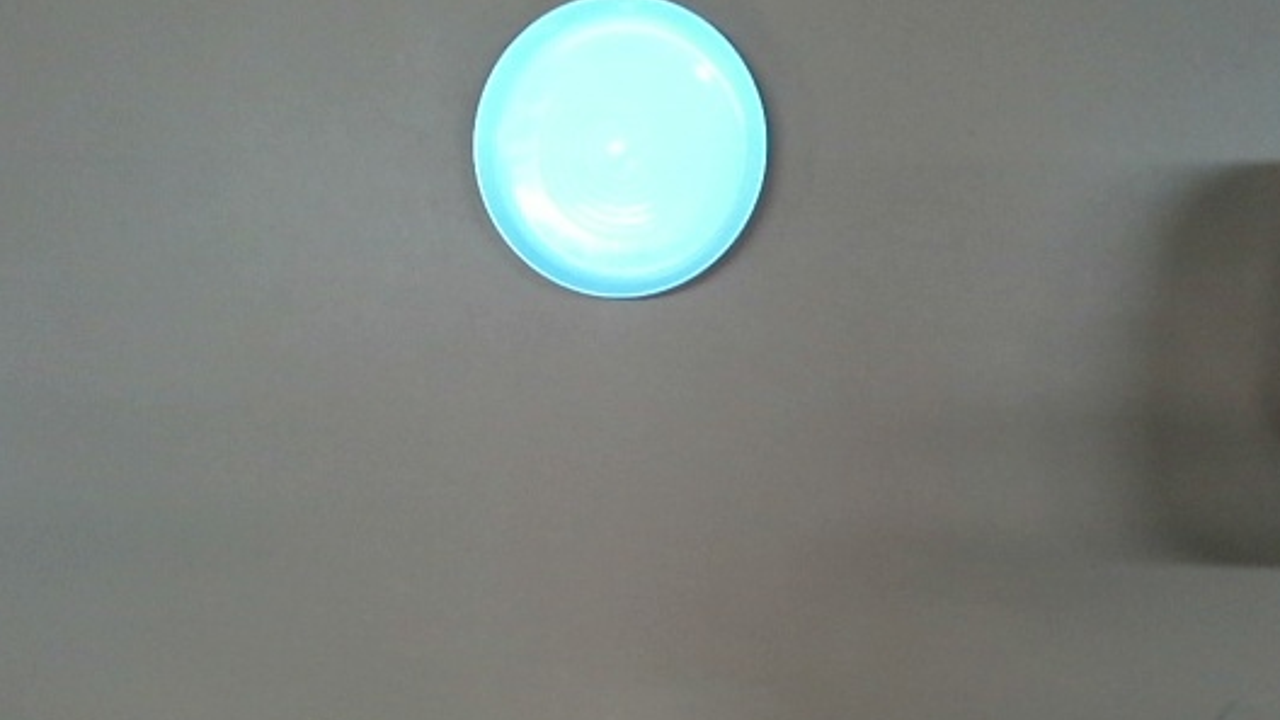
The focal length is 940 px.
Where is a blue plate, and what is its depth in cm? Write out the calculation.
Pixel: (624, 117)
Endpoints: (473, 145), (764, 145)
Size in pixels = 764 − 473 = 291 px
Actual size ≈ 18.4 cm
Distance = focal length × actual size ÷ size in pixels = 940 × 18.4 ÷ 291 = 59.4 cm
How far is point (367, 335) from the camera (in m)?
0.63
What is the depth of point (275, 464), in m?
0.65
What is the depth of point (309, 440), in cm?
64.4
